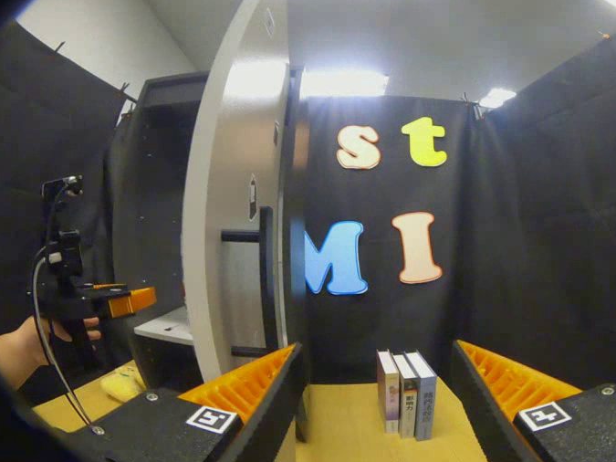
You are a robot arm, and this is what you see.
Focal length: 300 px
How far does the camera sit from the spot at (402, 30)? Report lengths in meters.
Roughly 1.532 metres.

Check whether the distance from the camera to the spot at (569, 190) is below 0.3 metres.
no

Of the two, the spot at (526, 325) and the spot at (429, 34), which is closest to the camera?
The spot at (526, 325) is the nearer one.

